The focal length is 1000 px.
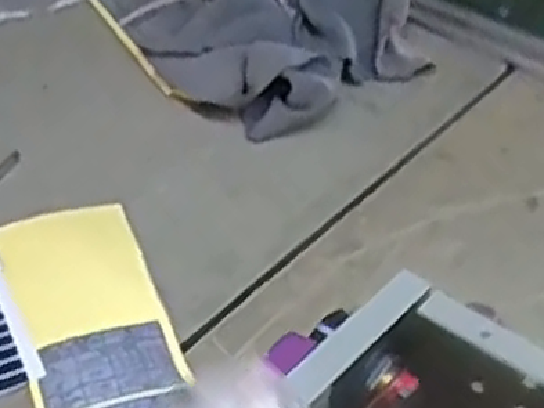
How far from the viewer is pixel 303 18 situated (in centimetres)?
78.8

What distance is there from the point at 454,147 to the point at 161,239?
0.229m

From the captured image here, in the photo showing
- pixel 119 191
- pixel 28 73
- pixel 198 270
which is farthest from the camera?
pixel 28 73

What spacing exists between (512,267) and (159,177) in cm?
24.3

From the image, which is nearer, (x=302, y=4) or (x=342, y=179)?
(x=342, y=179)

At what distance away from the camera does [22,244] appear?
62.2 cm

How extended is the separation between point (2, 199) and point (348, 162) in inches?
9.31

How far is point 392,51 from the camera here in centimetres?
79.4

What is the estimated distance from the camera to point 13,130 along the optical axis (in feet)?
2.334

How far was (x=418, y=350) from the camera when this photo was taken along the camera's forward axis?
17.63 inches

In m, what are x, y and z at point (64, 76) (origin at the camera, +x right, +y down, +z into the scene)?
(-0.156, -0.095, 0.755)

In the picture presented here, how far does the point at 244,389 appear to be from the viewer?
0.266 metres

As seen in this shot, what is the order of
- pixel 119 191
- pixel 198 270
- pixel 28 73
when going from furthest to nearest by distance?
1. pixel 28 73
2. pixel 119 191
3. pixel 198 270

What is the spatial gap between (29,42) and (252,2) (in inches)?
7.16

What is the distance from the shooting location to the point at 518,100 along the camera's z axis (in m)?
0.765

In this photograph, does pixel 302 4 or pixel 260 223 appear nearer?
pixel 260 223

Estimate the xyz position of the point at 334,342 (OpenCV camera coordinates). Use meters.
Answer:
(0.024, 0.052, 0.374)

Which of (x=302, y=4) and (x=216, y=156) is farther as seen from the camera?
(x=302, y=4)

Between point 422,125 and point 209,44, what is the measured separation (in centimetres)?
17.2

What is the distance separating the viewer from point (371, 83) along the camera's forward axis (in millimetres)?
769

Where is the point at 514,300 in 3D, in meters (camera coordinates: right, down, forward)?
(0.146, 0.058, 0.597)

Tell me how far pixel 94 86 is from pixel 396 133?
0.225 m

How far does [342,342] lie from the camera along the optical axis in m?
0.374
